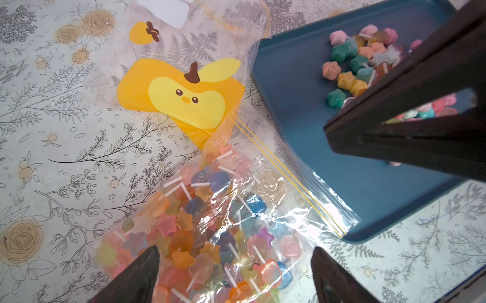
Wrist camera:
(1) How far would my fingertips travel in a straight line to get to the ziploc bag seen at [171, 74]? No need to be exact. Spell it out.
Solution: Eighteen centimetres
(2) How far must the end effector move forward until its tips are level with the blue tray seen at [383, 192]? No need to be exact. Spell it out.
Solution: Ten centimetres
